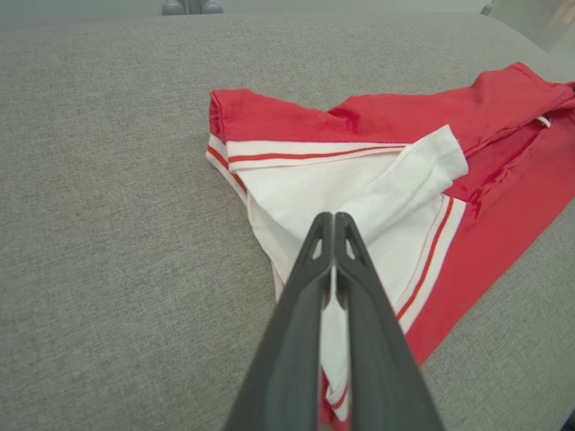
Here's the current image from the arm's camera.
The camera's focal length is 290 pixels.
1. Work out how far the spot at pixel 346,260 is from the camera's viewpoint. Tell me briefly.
Somewhere near 0.082 m.
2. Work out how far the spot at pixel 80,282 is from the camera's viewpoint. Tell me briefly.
Somewhere near 0.162 m.
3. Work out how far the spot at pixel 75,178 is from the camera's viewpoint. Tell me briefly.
Somewhere near 0.189 m.
